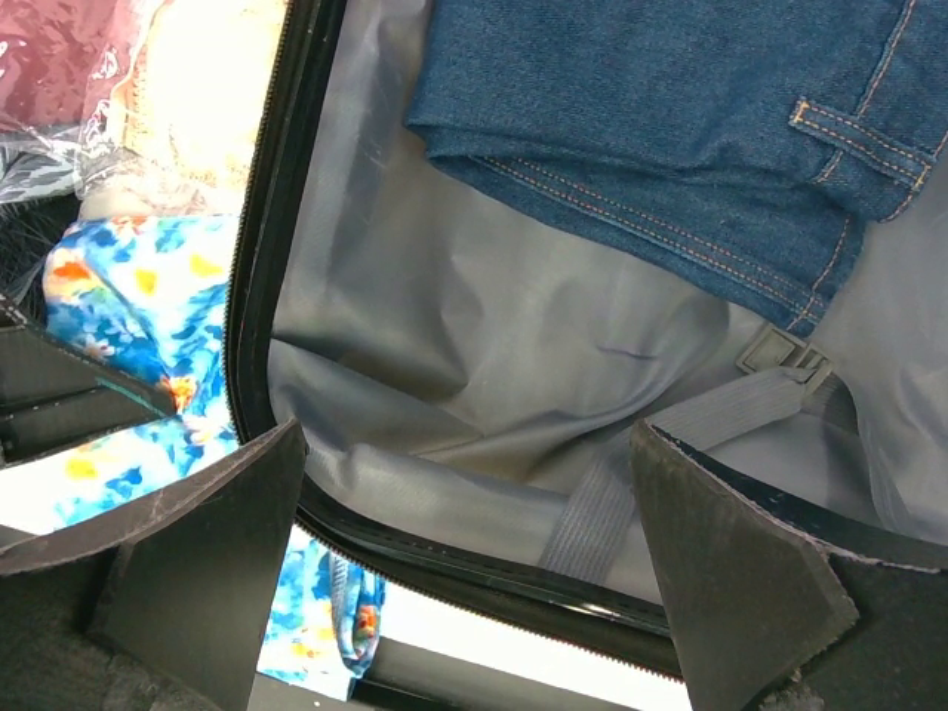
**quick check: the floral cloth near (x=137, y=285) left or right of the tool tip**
left

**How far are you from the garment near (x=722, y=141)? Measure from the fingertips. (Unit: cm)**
14.5

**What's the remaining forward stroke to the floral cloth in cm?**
13.1

